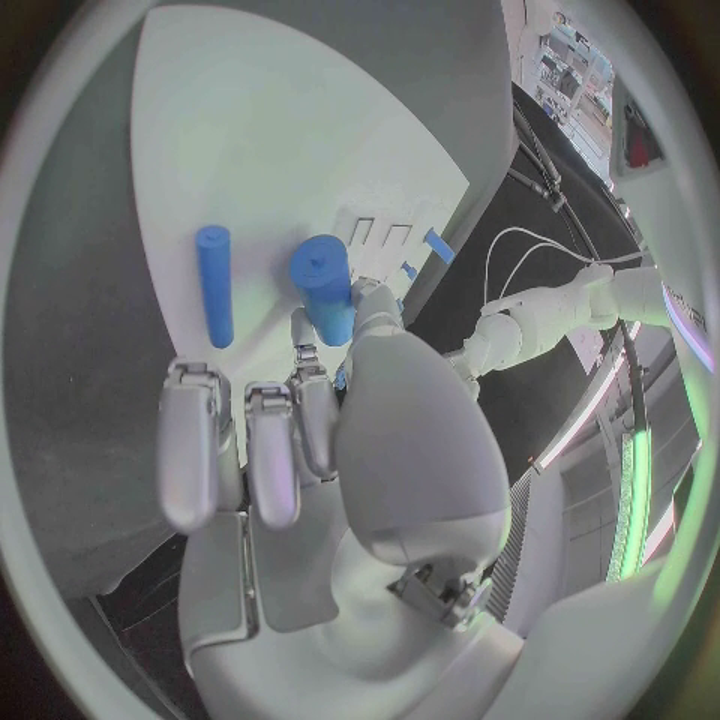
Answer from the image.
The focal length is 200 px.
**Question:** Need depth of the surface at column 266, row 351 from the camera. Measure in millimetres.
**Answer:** 155 mm

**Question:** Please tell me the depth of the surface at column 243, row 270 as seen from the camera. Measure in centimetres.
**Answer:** 9.2 cm

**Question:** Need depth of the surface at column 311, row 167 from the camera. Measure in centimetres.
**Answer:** 8.0 cm

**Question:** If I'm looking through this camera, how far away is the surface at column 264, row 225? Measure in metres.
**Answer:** 0.085 m

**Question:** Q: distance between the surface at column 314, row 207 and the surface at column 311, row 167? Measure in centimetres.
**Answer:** 2.0 cm

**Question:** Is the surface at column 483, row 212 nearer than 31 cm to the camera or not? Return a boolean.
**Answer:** false

